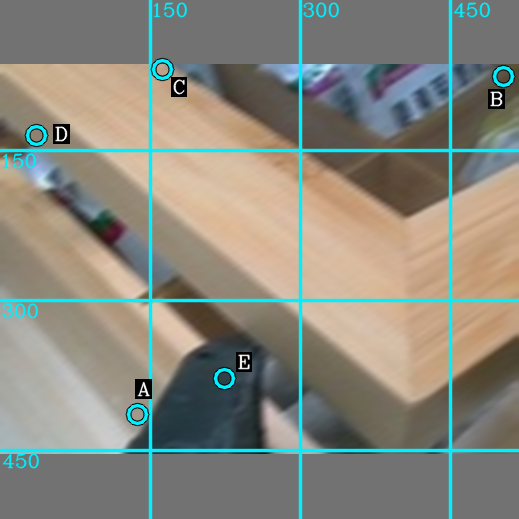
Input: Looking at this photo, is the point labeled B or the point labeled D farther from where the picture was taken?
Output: the point labeled B
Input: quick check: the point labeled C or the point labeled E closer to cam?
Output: the point labeled E
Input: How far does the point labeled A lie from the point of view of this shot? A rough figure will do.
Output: 201 millimeters
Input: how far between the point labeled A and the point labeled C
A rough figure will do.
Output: 96 millimeters
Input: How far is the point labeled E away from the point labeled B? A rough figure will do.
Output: 150 millimeters
